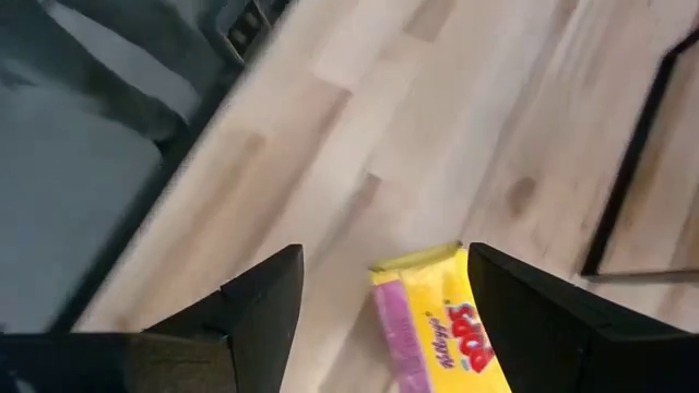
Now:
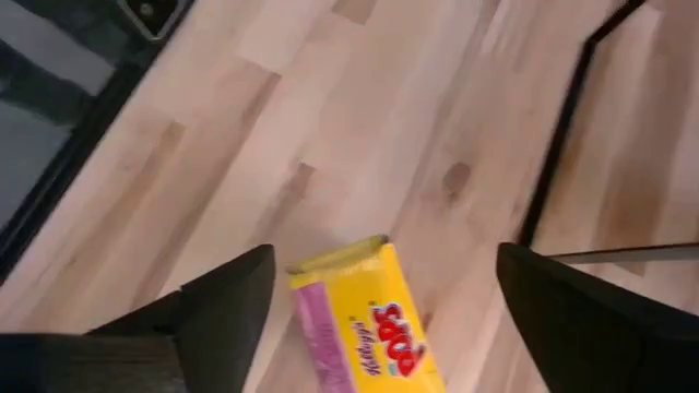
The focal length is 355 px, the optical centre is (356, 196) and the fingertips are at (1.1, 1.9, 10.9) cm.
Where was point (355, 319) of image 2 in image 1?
[432, 314]
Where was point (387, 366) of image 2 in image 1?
[460, 361]
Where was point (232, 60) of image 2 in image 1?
[308, 78]
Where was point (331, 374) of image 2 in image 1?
[408, 365]
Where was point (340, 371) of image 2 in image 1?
[416, 362]
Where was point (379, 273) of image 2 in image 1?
[454, 275]
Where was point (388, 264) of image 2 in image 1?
[462, 268]
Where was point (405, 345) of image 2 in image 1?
[477, 343]
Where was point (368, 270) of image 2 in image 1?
[444, 271]
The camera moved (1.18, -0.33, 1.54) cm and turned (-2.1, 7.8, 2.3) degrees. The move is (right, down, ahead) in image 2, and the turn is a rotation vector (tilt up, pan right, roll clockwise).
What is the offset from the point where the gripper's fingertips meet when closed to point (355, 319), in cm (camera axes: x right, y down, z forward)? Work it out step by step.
Same point in image 1: (432, 314)
Lens distortion: small
With the camera's turn undone = (432, 314) rotated by (2.1, -7.8, -2.3) degrees = (386, 295)
Shift in x = 386 - 355 = 31 px
Pixels from centre = 386 - 356 = 30 px
Depth = (focal length · move right - pixels from centre · move ahead) / shift = (355 · 1.18 - 30 · 1.54) / 31 = (418.9 - 46.2) / 31 = 372.7 / 31 = 12.0 cm
Right of the camera = (x - centre x) · depth / focal length = (355 - 356) · 12.0 / 355 = 0.0 cm
Down from the camera = (y - centre y) · depth / focal length = (319 - 196) · 12.0 / 355 = 4.2 cm
From the fingertips = (right, down, depth) - fingertips = (0.0, 4.2, 12.0) - (1.1, 1.9, 10.9) = (-1.1, 2.3, 1.1) cm
Between the fingers? no
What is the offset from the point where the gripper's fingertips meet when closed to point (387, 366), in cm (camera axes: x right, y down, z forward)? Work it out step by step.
Same point in image 1: (460, 361)
Lens distortion: small
With the camera's turn undone = (460, 361) rotated by (2.1, -7.8, -2.3) degrees = (414, 338)
Shift in y = 338 - 366 = -28 px
Pixels from centre = 338 - 196 = 142 px
Depth = (focal length · move down - pixels from centre · move ahead) / shift = (355 · (-0.33) - 142 · 1.54) / (-28) = (-117.15 - 218.68) / (-28) = -335.83 / (-28) = 12.0 cm
Right of the camera = (x - centre x) · depth / focal length = (387 - 356) · 12.0 / 355 = 1.0 cm
Down from the camera = (y - centre y) · depth / focal length = (366 - 196) · 12.0 / 355 = 5.7 cm
From the fingertips = (right, down, depth) - fingertips = (1.0, 5.7, 12.0) - (1.1, 1.9, 10.9) = (-0.1, 3.8, 1.1) cm
Between the fingers? no
